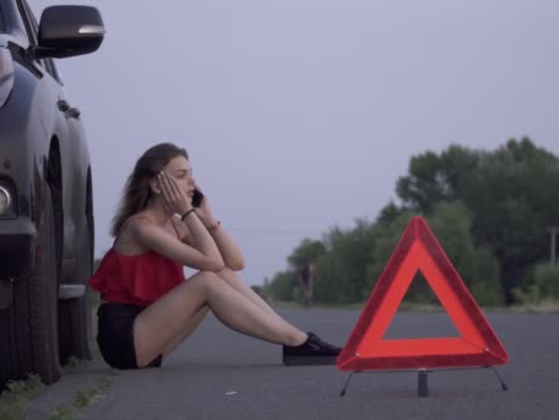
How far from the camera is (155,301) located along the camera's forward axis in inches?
292

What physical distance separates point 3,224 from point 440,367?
198 cm

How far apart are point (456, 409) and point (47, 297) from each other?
1916 millimetres

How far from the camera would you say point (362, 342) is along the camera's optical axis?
19.1 feet

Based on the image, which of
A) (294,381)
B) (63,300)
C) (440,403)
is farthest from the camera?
(63,300)

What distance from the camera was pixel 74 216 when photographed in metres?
7.48

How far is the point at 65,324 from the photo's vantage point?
26.0ft

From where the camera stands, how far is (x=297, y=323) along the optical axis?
17.7 m

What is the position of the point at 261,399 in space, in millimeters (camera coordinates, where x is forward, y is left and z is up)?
(5687, 77, -825)

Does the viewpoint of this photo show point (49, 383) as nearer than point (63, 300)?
Yes

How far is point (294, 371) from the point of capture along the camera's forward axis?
714 centimetres

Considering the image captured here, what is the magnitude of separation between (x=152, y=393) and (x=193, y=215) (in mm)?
1671

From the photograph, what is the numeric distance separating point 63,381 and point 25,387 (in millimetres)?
832

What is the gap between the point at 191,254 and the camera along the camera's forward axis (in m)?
7.28

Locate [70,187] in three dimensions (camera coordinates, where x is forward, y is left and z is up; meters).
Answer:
(7.25, 1.16, 0.13)

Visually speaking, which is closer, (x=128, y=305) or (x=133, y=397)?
(x=133, y=397)

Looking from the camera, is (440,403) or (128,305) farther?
(128,305)

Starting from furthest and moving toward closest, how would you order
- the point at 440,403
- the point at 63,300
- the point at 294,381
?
the point at 63,300
the point at 294,381
the point at 440,403

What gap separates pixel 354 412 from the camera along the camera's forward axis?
519cm

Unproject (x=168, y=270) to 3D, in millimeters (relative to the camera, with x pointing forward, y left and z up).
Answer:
(7576, 643, -352)

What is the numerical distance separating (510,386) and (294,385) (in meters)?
1.04

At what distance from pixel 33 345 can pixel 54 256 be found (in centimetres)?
50

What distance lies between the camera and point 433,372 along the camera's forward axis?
7.01m
